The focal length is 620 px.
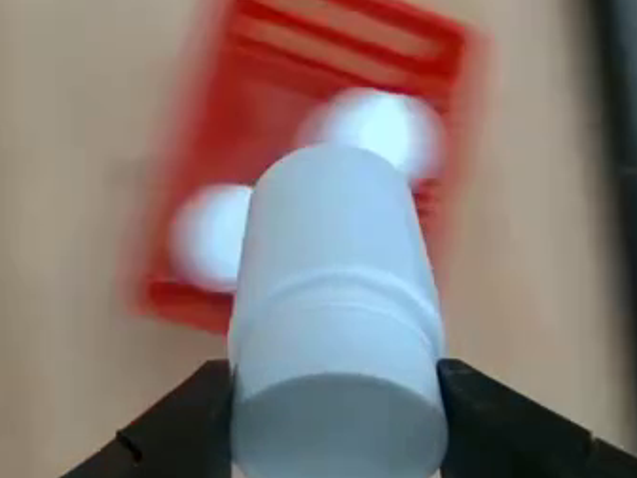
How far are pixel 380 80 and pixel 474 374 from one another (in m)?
0.223

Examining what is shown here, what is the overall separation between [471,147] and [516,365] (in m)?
0.116

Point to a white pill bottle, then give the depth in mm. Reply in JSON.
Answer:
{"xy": [336, 323], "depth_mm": 95}

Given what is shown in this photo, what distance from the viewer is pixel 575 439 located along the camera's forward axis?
7.4 centimetres

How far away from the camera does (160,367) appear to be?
0.885 feet

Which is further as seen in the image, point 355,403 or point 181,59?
point 181,59

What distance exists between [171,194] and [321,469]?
8.09 inches

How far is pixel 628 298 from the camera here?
34.6 cm

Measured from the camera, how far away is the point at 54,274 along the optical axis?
10.29 inches

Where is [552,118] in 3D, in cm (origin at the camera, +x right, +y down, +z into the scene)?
(12.6, -6.4, 34.6)

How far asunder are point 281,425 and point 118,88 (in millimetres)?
229

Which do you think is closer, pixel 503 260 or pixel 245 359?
pixel 245 359

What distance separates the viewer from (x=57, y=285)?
0.261 metres

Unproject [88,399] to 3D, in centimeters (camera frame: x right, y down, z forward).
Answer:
(-10.2, 7.1, 25.9)

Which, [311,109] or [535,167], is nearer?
[311,109]

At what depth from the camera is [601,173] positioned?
0.351 metres

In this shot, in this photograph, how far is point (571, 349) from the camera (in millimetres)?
333

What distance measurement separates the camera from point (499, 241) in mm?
327
